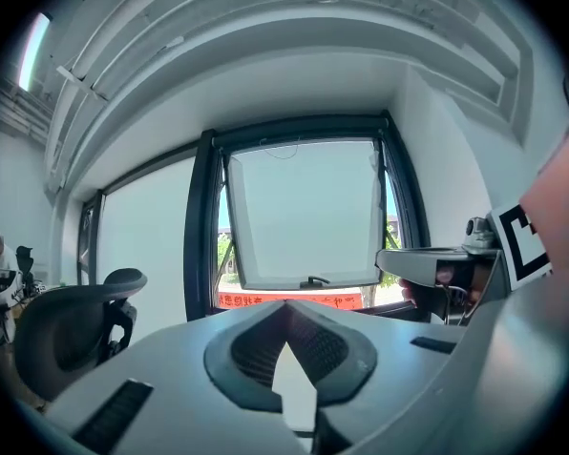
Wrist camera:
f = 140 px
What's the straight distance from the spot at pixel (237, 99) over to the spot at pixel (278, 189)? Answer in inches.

About 18 in.

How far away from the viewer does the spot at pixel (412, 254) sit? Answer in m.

About 0.11 m.

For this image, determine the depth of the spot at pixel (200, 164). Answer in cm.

About 58 cm.

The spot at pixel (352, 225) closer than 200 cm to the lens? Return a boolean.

True

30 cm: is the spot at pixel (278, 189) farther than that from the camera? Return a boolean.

True

